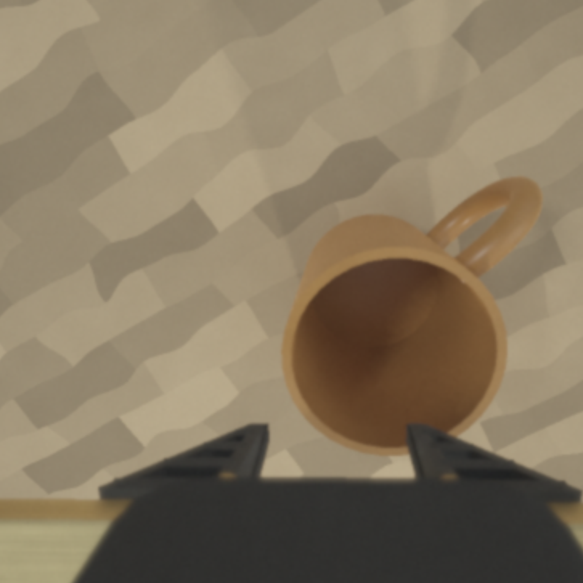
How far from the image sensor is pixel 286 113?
0.212 meters

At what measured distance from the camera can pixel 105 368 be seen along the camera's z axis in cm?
25.2

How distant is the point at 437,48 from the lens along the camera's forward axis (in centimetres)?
19.9

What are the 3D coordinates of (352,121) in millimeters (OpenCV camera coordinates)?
(27, -74, 210)

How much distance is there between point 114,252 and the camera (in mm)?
236

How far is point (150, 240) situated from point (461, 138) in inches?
5.90

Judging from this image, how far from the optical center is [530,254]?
216 mm

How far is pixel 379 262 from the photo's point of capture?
0.220 m

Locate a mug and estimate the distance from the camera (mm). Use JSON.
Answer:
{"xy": [403, 323], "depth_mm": 226}

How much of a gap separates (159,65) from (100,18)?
0.095 feet

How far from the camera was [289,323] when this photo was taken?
0.455 feet

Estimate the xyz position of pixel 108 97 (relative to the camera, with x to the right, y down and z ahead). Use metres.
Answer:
(-0.079, -0.084, 0.218)

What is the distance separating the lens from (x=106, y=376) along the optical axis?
0.831 ft

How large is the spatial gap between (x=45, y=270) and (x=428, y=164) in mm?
188
